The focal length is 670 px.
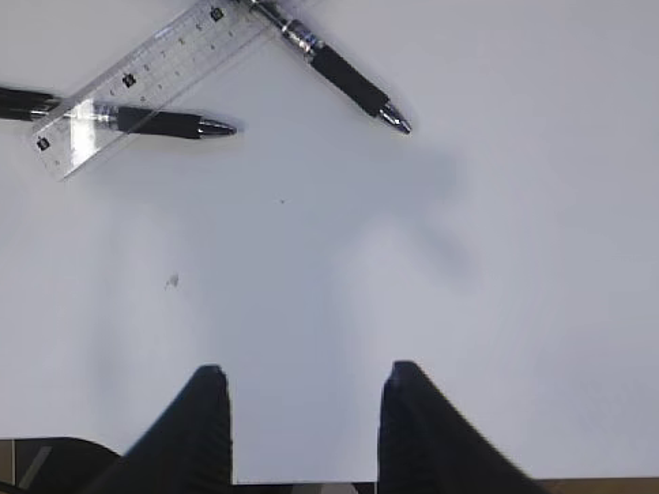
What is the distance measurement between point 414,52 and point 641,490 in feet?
3.374

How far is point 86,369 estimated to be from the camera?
0.318 m

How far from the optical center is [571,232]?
29.7 cm

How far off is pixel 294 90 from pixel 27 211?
0.141 m

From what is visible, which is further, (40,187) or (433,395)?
(40,187)

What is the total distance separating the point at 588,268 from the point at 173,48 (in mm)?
208

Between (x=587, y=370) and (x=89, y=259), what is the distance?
0.233m

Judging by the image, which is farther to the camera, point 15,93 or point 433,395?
point 15,93

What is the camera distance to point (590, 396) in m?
0.298

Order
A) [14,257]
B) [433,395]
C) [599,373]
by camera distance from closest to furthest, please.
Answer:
[433,395] → [599,373] → [14,257]

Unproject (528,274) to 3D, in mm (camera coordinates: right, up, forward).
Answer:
(88, -12, 299)

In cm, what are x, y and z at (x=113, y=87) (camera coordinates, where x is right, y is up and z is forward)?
(-9.9, 7.3, 30.3)

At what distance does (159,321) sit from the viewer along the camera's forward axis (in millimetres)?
314

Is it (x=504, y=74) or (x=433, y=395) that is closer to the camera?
(x=433, y=395)

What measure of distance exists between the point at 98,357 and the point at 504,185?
20.5 cm

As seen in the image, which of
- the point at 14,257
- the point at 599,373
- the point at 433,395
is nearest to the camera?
the point at 433,395

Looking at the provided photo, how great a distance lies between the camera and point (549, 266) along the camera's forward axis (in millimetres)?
298

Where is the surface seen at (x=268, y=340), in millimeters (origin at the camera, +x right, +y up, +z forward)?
(-28, -44, 310)

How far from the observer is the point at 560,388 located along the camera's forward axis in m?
0.299

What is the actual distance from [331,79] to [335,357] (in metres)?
0.126

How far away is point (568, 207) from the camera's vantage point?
0.296 metres

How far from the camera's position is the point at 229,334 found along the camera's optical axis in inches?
12.26

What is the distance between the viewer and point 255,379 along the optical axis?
1.020 ft
